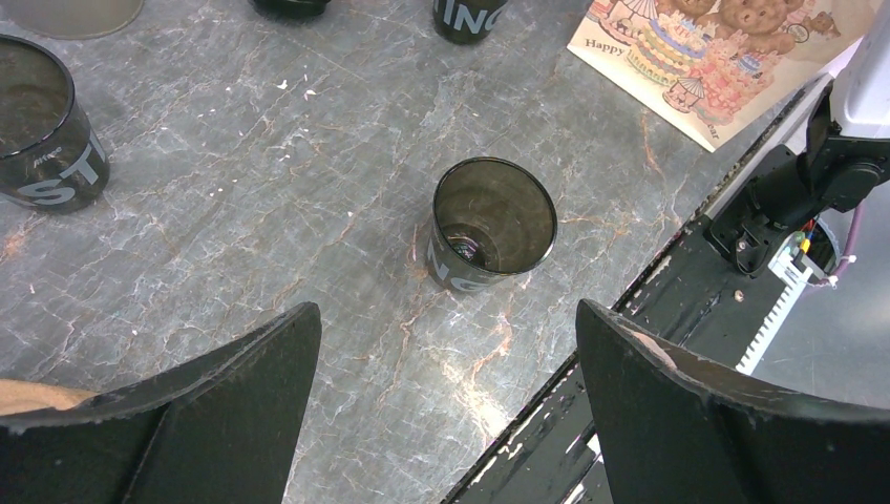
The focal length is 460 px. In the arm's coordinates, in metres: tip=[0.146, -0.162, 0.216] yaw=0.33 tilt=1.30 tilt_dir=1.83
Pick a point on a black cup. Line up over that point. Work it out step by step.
Black cup: at (54, 167)
Where the gripper would land: (382, 387)
Offset right in the image ≈ -0.214 m
Offset up in the image ≈ 0.117 m
Image right, in the arm's axes = (cos(yaw), sin(yaw)) = (cos(0.33), sin(0.33)) = (0.946, 0.324)
Image up, in the arm's axes = (-sin(yaw), cos(yaw)) = (-0.324, 0.946)
Move = offset right × image right + offset up × image up = -0.214 × (0.946, 0.324) + 0.117 × (-0.324, 0.946) = (-0.240, 0.041) m
Goal = tip + move = (0.146, -0.162) + (-0.240, 0.041) = (-0.094, -0.121) m
Distance to move = √((-0.240)² + 0.041²) = 0.243 m
Lined up to begin with (within 0.02 m)? 0.243 ≥ 0.02, so no
